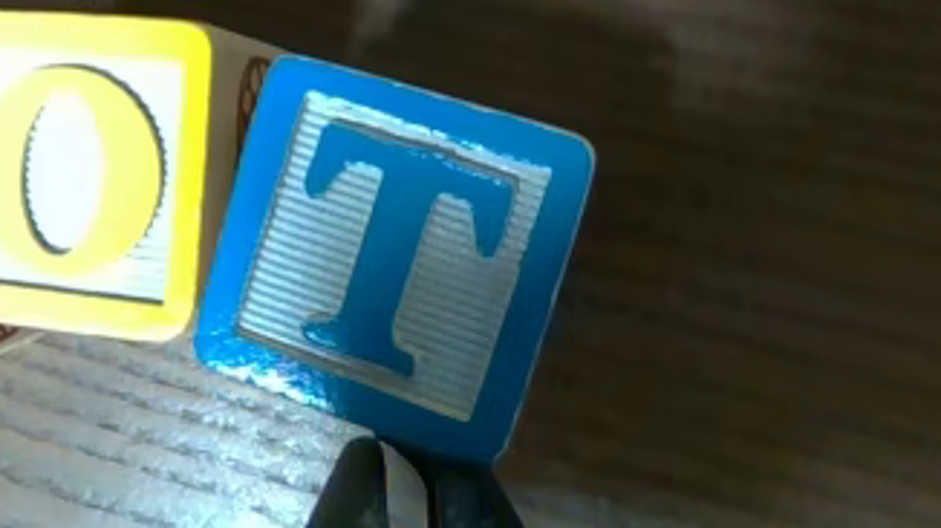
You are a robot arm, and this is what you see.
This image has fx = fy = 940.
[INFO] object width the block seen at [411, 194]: 30 mm
